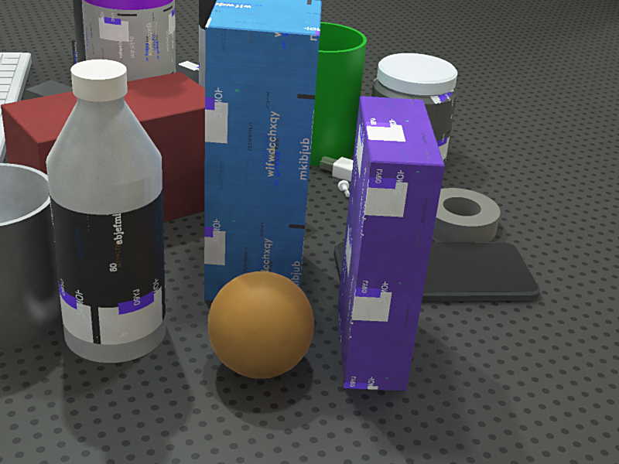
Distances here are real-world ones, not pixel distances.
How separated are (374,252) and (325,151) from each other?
1.050 ft

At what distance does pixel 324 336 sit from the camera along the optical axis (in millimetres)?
578

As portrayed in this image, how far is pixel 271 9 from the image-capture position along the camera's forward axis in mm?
533

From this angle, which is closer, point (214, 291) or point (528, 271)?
point (214, 291)

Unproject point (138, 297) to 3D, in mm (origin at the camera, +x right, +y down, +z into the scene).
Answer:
(-105, 40, 522)

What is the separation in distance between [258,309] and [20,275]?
0.502 feet

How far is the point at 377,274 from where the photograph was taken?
1.602 feet

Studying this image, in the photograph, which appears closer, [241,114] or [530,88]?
[241,114]

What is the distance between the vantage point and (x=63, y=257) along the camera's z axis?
20.01 inches

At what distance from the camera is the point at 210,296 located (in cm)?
60.0

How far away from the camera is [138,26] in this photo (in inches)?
26.87

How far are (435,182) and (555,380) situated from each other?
184 millimetres

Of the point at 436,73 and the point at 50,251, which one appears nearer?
the point at 50,251

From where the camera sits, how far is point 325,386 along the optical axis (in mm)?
535

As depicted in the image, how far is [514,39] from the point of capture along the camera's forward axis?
1158 millimetres

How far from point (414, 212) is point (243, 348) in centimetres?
13.0

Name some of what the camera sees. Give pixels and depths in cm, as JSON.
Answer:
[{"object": "bottle", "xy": [107, 221], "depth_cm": 48.5}]

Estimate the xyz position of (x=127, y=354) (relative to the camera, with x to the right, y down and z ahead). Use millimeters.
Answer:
(-116, 78, 540)
